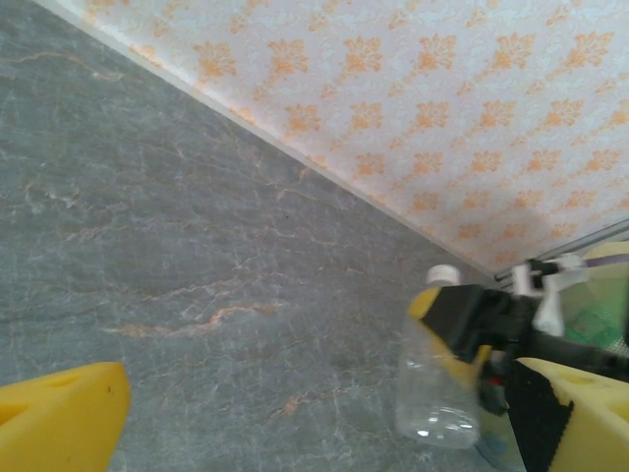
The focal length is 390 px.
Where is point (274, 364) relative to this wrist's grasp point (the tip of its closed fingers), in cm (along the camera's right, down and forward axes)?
(-3.6, 9.3, 29.4)

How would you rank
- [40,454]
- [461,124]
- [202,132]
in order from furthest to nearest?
[461,124]
[202,132]
[40,454]

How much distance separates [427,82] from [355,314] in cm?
32.5

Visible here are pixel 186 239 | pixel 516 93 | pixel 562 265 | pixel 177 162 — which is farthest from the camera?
pixel 516 93

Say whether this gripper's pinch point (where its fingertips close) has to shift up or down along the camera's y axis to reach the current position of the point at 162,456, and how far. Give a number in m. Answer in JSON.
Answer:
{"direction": "down", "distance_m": 0.130}

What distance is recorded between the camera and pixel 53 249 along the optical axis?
0.998 ft

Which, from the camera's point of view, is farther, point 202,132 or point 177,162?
point 202,132

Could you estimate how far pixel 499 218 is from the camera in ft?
2.46

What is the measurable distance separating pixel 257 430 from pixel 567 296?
417mm

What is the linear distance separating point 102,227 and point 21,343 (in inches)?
4.39

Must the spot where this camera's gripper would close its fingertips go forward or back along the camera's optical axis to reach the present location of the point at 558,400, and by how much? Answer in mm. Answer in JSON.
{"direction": "back", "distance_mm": 20}

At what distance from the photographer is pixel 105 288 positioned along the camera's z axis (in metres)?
0.32

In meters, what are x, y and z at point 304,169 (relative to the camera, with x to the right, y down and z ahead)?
(-0.008, -0.100, 0.575)

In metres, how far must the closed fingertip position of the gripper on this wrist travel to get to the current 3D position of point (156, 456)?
0.26

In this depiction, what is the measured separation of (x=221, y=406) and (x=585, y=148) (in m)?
0.65

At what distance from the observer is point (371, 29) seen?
18.37 inches

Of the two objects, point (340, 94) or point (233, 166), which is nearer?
point (233, 166)

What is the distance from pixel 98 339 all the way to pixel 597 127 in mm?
701

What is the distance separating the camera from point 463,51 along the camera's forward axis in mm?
486

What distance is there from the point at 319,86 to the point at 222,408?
41.3 centimetres

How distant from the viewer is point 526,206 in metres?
0.72

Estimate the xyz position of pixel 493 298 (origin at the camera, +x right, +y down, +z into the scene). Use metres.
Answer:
(0.149, 0.050, 0.311)

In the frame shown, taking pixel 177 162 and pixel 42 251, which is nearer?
pixel 42 251

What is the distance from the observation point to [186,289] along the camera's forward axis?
363 millimetres

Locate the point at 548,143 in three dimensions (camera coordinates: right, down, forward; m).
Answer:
(0.375, -0.147, 0.601)

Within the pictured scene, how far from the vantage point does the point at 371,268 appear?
571mm

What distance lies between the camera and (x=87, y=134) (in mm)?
370
